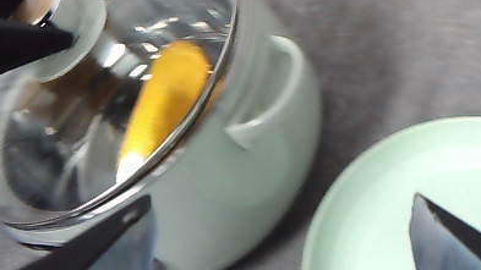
Compared with the fingertips, the yellow-orange corn at (170, 98) sits off to the side by 8.8 cm left.
